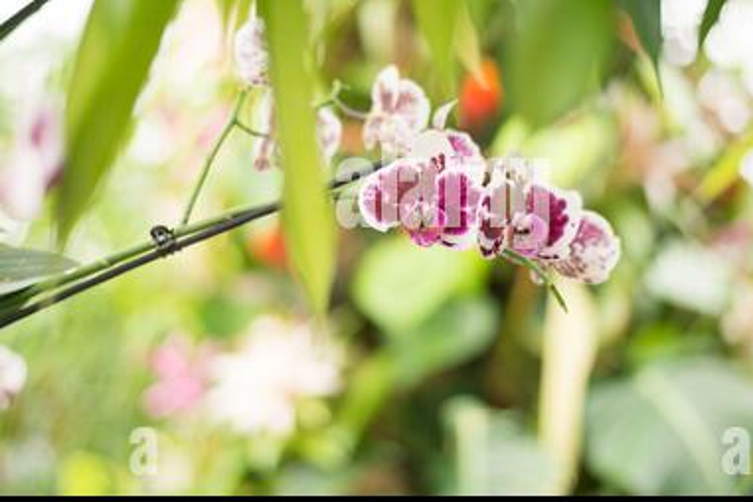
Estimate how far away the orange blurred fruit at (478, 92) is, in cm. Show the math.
Endpoints: (480, 62), (480, 124)
Real span ≈ 10.2 cm
Apparent span = 124 - 62 = 62 px
Focal length ≈ 1840 px
Distance = focal length · real span / apparent span = 1840 · 10.2 / 62 = 302.7 cm
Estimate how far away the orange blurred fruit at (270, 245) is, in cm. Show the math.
Endpoints: (275, 227), (275, 267)
Real span ≈ 6.6 cm
Apparent span = 267 - 227 = 40 px
Distance = focal length · real span / apparent span = 1840 · 6.6 / 40 = 303.6 cm
